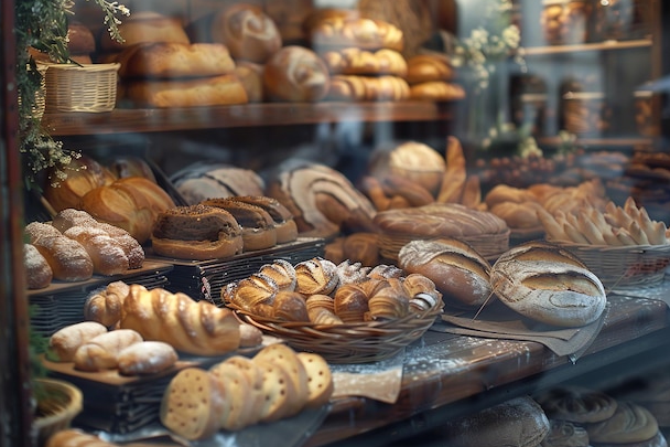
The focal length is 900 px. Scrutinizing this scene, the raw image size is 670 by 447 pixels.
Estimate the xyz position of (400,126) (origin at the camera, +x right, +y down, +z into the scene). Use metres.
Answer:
(0.35, -0.52, 4.83)

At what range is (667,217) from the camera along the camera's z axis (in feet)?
11.3

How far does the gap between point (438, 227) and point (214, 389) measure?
4.63 ft

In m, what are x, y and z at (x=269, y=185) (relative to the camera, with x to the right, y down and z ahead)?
(-0.26, -0.15, 3.53)

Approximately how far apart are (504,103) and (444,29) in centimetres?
57

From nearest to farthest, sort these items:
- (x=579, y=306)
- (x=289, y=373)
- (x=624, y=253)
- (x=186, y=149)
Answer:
(x=289, y=373) → (x=579, y=306) → (x=624, y=253) → (x=186, y=149)

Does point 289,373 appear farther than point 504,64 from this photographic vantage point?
No

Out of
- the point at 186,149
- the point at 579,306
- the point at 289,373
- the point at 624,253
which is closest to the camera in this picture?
the point at 289,373

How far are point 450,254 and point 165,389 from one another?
1.09 metres

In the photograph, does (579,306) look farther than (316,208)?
No

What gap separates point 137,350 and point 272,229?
94cm

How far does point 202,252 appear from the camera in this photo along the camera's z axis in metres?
2.52

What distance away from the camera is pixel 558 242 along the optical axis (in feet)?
10.3

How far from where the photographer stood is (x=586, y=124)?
5209 mm

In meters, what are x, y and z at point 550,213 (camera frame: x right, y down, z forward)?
(0.83, -0.04, 3.47)

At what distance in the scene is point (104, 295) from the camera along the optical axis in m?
2.18

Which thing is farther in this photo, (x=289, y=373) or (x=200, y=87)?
(x=200, y=87)

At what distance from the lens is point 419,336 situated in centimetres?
226

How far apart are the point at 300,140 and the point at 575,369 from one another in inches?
81.3

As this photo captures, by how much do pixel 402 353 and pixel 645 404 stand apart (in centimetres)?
119

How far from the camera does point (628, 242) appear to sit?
3.01m

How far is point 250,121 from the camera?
3569 mm

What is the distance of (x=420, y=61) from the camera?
185 inches
